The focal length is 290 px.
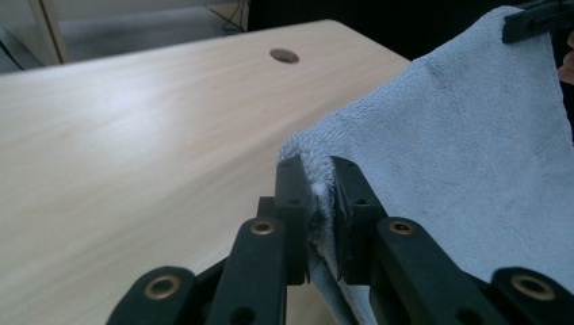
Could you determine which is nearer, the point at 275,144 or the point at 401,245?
the point at 401,245

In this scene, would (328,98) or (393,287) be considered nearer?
(393,287)

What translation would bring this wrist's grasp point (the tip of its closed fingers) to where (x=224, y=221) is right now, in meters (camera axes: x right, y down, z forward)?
(-0.063, 0.042, 0.133)

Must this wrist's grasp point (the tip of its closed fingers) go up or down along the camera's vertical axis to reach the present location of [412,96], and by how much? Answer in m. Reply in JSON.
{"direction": "up", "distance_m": 0.052}

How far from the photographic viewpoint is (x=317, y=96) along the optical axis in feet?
1.363

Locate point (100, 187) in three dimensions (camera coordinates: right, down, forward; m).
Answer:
(-0.153, 0.020, 0.239)

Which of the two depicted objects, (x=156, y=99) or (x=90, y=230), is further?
(x=156, y=99)

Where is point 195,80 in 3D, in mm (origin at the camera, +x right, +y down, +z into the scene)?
(-117, -105, 374)

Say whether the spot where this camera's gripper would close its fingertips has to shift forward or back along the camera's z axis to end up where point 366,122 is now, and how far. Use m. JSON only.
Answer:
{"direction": "forward", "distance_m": 0.061}

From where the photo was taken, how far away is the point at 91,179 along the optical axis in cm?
24.2

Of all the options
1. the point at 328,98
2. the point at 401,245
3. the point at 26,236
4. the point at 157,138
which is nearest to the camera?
the point at 401,245

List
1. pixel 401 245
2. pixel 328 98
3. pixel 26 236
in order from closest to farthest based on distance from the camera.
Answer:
pixel 401 245 < pixel 26 236 < pixel 328 98

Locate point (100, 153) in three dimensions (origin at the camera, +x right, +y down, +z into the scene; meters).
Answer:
(-0.167, -0.008, 0.262)

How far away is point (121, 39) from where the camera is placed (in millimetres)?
1603

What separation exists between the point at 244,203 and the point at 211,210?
0.029 metres

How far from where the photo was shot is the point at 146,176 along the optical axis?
0.846 feet

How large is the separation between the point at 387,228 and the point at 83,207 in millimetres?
238

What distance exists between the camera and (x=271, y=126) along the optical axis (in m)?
0.347

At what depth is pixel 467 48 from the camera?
0.234m

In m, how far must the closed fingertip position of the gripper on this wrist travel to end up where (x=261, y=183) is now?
0.174

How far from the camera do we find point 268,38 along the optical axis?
509 millimetres

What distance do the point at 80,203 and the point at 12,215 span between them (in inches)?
1.58

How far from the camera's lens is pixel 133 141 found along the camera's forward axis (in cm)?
28.1

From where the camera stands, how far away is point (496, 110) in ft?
0.796

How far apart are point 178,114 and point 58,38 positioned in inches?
49.89

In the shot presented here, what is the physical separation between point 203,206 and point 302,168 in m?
0.166

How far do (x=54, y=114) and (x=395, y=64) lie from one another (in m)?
0.540
